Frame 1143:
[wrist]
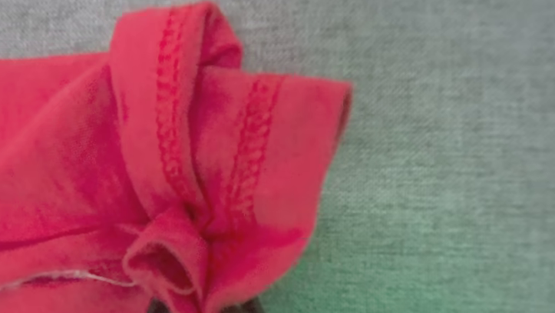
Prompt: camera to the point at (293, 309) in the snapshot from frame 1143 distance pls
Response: Its depth is about 9.1 centimeters.

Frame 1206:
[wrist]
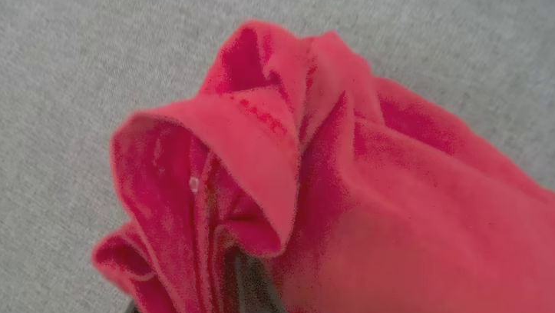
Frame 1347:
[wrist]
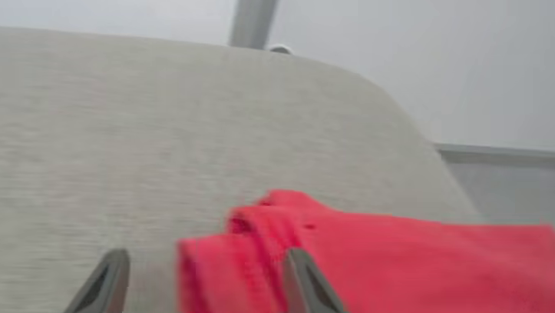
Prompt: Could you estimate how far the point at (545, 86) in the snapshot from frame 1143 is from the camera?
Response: Approximately 9.6 centimeters.

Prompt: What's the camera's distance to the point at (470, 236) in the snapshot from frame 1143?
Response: 9.2 centimeters, roughly.

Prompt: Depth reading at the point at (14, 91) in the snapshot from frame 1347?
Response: The point at (14, 91) in the snapshot from frame 1347 sits about 22.5 centimeters away.

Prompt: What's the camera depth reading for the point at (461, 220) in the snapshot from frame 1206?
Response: 12.4 centimeters from the camera.

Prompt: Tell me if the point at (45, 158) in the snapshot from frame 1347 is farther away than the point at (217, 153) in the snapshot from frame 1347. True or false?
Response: false

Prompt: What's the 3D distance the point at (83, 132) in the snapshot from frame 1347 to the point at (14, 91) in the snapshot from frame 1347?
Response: Just about 6.3 centimeters.

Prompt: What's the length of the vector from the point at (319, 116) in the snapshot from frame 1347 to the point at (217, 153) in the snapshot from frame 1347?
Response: They're about 10.3 centimeters apart.

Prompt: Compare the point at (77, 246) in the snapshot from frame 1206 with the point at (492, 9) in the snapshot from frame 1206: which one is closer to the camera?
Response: That's the point at (77, 246) in the snapshot from frame 1206.

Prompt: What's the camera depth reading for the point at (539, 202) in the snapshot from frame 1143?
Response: Roughly 9.3 centimeters from the viewpoint.

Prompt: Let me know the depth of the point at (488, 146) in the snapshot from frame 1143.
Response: It's roughly 9.4 centimeters from the lens.

